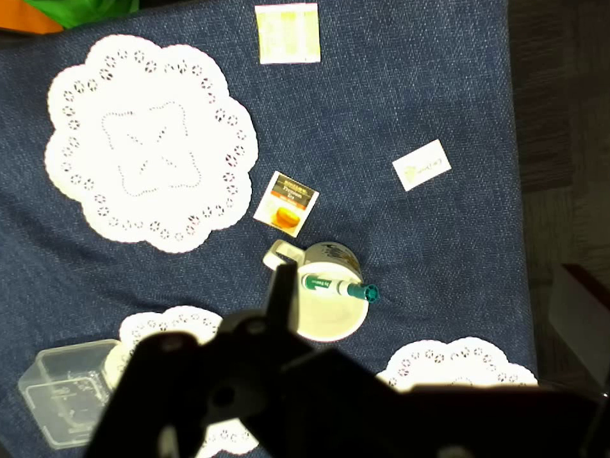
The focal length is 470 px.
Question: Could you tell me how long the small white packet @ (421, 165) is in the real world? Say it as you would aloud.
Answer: fifty-nine millimetres

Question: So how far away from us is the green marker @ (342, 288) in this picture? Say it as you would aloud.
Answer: five hundred seven millimetres

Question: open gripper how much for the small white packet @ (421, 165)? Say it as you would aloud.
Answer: thirty-eight millimetres

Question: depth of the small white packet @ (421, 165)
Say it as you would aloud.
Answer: five hundred forty-seven millimetres

